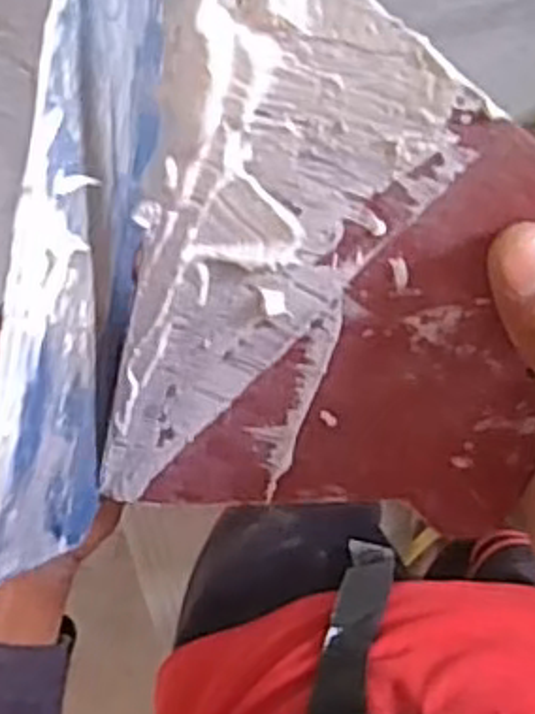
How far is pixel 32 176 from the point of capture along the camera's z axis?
0.215 metres

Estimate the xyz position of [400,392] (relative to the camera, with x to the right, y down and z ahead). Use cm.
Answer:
(3.6, 1.0, 28.7)

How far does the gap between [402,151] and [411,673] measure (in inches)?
10.37

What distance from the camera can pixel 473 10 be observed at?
812mm

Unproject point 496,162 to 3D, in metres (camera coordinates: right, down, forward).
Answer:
(0.051, -0.043, 0.240)

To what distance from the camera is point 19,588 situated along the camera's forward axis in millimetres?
346

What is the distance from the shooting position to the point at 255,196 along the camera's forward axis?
0.254 m

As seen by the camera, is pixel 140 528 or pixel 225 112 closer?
pixel 225 112

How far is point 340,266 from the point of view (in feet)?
0.865

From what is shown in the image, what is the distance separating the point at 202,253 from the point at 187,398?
49 mm

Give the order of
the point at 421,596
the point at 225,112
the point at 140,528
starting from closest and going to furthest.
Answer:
the point at 225,112
the point at 421,596
the point at 140,528

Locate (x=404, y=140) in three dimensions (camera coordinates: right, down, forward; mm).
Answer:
(30, -48, 239)

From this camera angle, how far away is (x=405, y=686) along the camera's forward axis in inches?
16.88

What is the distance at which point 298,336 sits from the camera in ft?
0.914

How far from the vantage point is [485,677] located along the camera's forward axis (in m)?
0.431

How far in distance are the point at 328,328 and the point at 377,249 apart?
0.027 meters

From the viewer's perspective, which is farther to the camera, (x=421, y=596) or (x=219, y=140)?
(x=421, y=596)

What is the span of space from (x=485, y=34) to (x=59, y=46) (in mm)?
694

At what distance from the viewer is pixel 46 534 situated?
263mm

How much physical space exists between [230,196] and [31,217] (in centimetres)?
5.5

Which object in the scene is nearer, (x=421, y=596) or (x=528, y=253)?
(x=528, y=253)

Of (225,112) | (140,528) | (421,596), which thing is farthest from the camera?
(140,528)

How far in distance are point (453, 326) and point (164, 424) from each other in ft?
0.289
